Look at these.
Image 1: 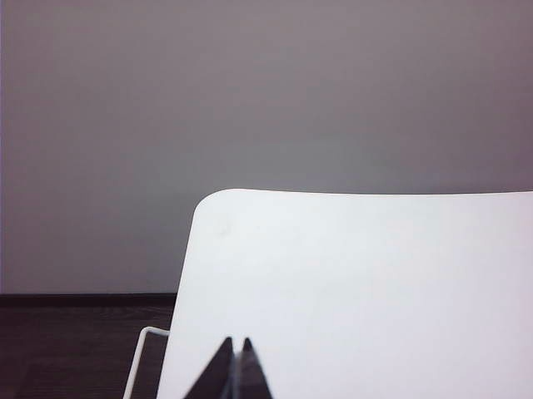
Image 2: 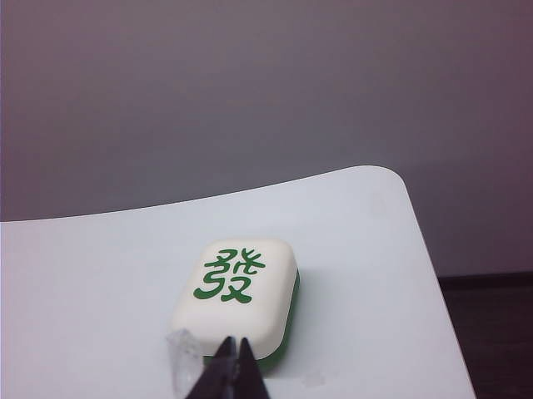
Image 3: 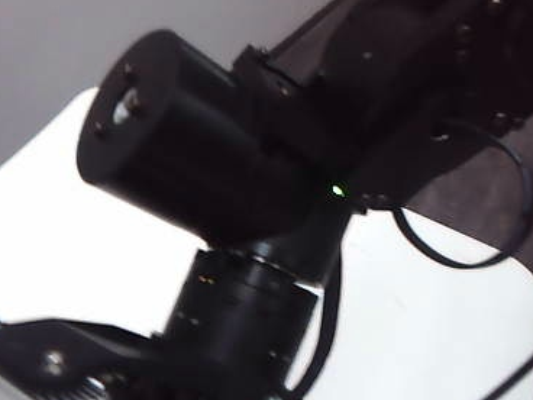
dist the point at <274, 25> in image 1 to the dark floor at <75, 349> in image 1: 92 cm.
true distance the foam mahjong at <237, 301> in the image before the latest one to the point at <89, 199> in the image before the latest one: 80 cm.
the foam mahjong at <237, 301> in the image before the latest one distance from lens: 28 cm.
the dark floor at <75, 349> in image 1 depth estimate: 98 cm.
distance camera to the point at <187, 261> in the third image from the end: 38 cm.
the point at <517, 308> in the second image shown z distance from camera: 104 cm.
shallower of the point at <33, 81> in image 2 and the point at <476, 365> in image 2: The point at <33, 81> in image 2.
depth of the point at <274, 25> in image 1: 64 cm.
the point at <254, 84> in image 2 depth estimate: 75 cm.
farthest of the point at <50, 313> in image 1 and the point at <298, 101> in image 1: The point at <50, 313> in image 1.
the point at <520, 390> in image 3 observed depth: 48 cm.
